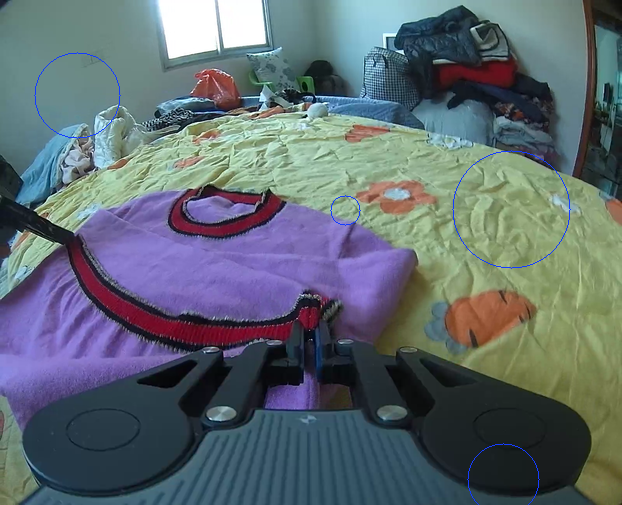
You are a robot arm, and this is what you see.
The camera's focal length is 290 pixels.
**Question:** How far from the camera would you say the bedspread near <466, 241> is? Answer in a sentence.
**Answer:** Measured from the camera, the bedspread near <466, 241> is 25.9 cm away.

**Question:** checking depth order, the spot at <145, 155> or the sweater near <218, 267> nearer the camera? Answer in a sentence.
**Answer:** Between the spot at <145, 155> and the sweater near <218, 267>, the one that comes first in depth is the sweater near <218, 267>.

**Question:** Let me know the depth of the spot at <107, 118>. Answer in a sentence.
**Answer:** As far as I can tell, the spot at <107, 118> is 74.4 cm from the camera.

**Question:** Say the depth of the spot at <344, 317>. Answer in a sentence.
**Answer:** From the lens, the spot at <344, 317> is about 19.0 cm away.

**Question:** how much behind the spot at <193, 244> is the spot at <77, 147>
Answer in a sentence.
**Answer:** The depth offset of the spot at <77, 147> relative to the spot at <193, 244> is 50.1 cm.

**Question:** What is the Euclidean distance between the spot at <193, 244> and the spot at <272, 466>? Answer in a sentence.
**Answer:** Between the spot at <193, 244> and the spot at <272, 466>, the distance is 29.3 cm.

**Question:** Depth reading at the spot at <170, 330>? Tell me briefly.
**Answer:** The spot at <170, 330> is at a depth of 19.8 cm.

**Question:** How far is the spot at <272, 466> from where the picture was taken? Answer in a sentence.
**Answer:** Along the camera's viewing axis, the spot at <272, 466> is 4.1 cm out.

